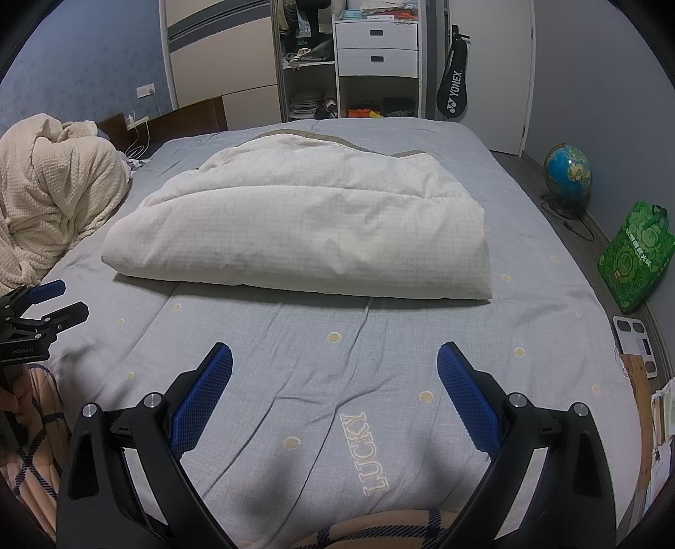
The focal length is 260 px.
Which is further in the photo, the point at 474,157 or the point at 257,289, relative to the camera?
the point at 474,157

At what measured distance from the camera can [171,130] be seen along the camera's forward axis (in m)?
1.09

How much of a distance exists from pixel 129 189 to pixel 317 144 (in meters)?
0.90

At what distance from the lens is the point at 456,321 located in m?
0.25

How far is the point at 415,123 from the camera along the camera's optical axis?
0.82 m

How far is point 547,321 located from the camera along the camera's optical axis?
22.1 cm

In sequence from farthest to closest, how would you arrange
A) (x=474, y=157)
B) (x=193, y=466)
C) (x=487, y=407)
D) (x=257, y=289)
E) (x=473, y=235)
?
(x=474, y=157) → (x=257, y=289) → (x=473, y=235) → (x=193, y=466) → (x=487, y=407)

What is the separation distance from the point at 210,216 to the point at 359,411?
0.25 meters

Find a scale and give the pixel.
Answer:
(637,342)

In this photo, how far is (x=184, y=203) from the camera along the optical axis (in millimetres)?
272

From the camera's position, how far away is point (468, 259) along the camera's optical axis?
0.778 feet

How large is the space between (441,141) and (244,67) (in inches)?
54.95

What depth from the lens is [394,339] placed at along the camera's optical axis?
0.807ft

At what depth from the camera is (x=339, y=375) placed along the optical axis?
22.3 cm

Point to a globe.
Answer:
[568, 173]

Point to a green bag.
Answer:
(637, 258)

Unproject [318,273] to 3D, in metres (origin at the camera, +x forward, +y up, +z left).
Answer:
(0.252, 0.003, 0.018)

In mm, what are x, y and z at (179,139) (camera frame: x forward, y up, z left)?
(1082, 743, 855)

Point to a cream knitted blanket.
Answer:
[55, 194]

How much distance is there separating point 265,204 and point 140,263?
21.1 cm

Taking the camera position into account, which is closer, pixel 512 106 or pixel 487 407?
pixel 487 407
